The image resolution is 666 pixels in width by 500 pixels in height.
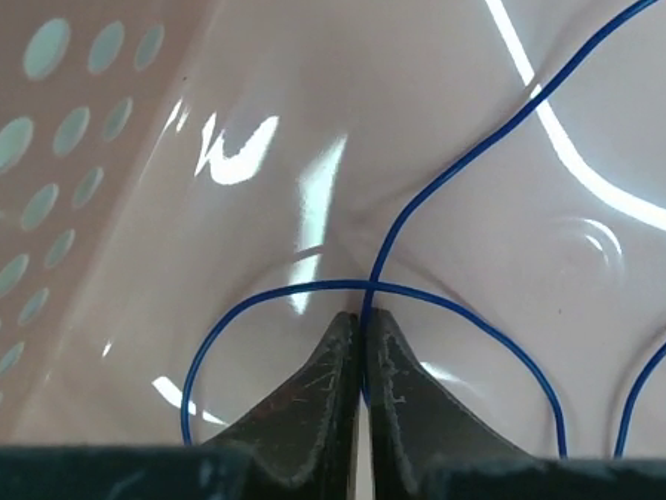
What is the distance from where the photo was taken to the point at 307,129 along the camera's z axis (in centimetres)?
14.0

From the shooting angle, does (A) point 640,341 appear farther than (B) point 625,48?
Yes

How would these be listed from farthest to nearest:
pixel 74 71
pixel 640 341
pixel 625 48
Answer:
pixel 640 341 > pixel 625 48 > pixel 74 71

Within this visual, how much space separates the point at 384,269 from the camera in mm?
149

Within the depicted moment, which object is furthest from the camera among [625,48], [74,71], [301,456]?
[625,48]

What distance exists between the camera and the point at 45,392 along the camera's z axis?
6.72 inches

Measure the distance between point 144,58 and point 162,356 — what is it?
0.077 m

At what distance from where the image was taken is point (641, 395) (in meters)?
0.152

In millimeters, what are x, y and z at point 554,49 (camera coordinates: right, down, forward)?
(46, -41, 128)

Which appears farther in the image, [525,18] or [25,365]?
[25,365]

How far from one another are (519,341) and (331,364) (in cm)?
6.2

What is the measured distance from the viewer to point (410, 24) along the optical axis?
130 millimetres

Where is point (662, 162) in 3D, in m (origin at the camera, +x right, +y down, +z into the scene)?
(0.071, -0.019, 0.133)

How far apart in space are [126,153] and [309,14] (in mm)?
47

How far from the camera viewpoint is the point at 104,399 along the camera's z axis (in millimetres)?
170

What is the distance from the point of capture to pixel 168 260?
15.5 centimetres

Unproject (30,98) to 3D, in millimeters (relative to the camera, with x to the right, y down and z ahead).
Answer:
(-42, -21, 91)

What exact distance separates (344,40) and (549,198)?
0.183ft

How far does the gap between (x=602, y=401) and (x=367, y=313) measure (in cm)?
6.3

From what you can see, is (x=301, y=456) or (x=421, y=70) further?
(x=421, y=70)

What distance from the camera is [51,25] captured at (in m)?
0.086

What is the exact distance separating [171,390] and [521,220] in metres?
0.096

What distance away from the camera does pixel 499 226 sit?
14.2cm
